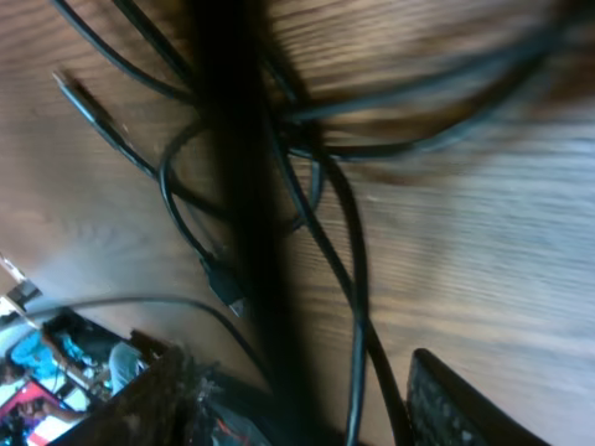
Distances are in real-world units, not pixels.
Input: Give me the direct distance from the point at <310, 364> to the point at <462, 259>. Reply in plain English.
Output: Measured in 3D, the distance from the point at <310, 364> to the point at <462, 259> is 16 cm.
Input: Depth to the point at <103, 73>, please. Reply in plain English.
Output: The point at <103, 73> sits 18 cm from the camera.
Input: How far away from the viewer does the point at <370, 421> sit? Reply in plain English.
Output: From the viewpoint of this photo, the point at <370, 421> is 27 cm away.
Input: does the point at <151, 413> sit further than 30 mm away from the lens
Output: Yes
